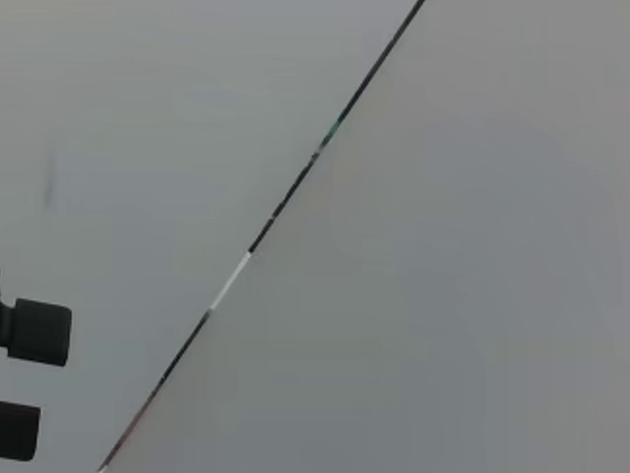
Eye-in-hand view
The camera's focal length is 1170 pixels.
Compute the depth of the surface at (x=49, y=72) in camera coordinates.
approximately 0.777 m
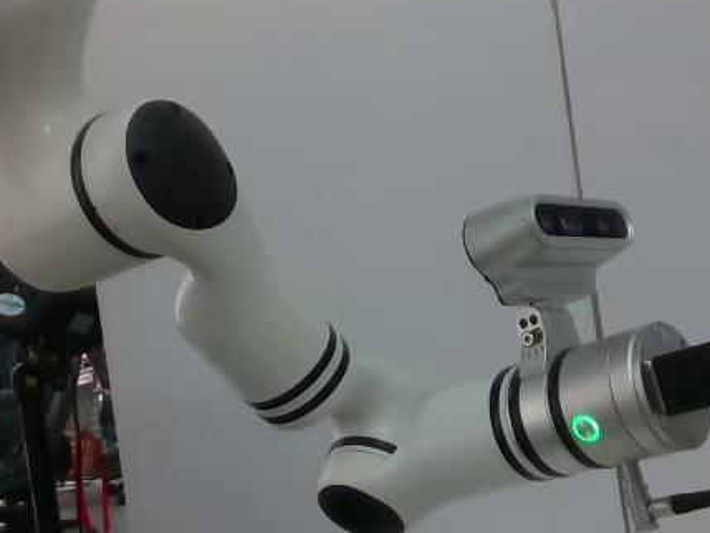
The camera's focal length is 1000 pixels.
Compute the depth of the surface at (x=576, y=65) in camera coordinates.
approximately 0.791 m
